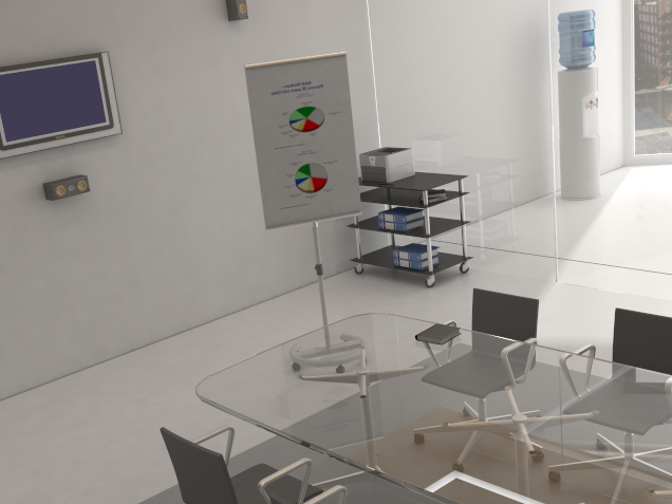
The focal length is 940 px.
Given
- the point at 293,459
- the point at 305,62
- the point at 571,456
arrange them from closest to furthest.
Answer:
the point at 571,456, the point at 293,459, the point at 305,62

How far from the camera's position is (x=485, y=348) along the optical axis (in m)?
4.60

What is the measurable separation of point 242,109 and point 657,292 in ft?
11.6

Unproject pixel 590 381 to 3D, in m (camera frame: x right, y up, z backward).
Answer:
(1.10, -0.57, -4.10)

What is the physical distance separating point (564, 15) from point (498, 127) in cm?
106

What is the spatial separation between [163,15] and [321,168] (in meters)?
1.93

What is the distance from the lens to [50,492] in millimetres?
5102

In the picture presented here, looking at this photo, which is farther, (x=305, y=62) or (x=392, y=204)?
(x=392, y=204)

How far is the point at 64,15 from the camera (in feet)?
21.4

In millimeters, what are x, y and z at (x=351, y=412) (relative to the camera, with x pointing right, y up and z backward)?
(66, -696, -4034)

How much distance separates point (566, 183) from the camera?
24.4 feet

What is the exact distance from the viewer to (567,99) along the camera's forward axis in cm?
726

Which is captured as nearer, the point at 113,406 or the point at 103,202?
the point at 113,406

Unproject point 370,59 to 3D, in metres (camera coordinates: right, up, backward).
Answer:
(0.31, 1.74, -8.62)

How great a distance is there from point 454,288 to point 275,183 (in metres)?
2.37

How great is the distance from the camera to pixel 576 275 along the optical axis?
24.9ft

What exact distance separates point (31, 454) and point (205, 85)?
3.24 m

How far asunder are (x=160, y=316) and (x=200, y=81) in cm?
187

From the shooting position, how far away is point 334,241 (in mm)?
8577

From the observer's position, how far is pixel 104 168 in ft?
22.5

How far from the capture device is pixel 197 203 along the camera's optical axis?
7474 mm

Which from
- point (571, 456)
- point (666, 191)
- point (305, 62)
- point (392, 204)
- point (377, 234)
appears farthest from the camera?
point (377, 234)

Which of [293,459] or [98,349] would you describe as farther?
[98,349]
